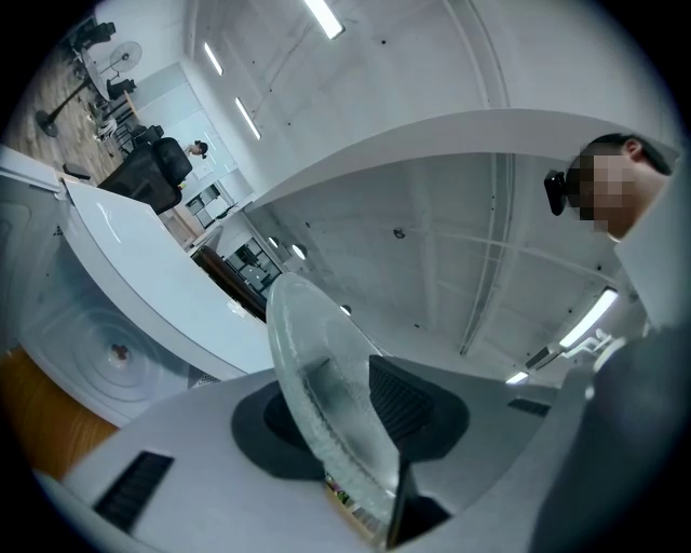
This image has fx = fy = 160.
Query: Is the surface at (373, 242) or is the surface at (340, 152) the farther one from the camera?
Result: surface at (373, 242)
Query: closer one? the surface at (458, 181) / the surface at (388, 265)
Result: surface at (458, 181)
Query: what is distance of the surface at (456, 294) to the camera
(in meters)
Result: 2.5
